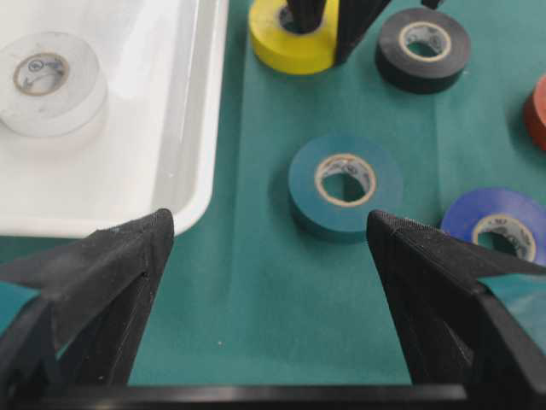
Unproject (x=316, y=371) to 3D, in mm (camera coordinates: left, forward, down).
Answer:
(-28, 300, 94)

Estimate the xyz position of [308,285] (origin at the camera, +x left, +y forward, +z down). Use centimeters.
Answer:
(-2.6, 32.2, 5.0)

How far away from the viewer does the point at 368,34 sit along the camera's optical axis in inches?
16.27

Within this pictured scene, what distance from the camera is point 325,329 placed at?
0.311 metres

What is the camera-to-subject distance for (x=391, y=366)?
0.990ft

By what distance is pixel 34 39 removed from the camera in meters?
0.374

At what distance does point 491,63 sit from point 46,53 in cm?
32.0

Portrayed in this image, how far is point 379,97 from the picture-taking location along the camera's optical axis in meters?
0.386

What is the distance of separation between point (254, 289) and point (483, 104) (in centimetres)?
21.2

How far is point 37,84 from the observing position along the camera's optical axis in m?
0.368

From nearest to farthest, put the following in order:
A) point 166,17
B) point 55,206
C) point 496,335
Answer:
point 496,335, point 55,206, point 166,17

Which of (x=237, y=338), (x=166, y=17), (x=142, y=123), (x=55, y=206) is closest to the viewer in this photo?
(x=237, y=338)

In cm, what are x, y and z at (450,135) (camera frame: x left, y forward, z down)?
(-12.7, 37.3, -4.5)

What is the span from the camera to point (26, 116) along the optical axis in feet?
1.134

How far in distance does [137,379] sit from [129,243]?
0.194 m

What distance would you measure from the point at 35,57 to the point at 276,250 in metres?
0.211

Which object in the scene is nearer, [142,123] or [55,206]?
[55,206]

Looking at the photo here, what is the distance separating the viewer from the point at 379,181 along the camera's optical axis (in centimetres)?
33.5

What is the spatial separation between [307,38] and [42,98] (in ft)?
0.607

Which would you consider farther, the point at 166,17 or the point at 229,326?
the point at 166,17

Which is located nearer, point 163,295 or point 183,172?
point 163,295

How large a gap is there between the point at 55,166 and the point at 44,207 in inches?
1.17

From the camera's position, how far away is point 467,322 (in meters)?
0.100
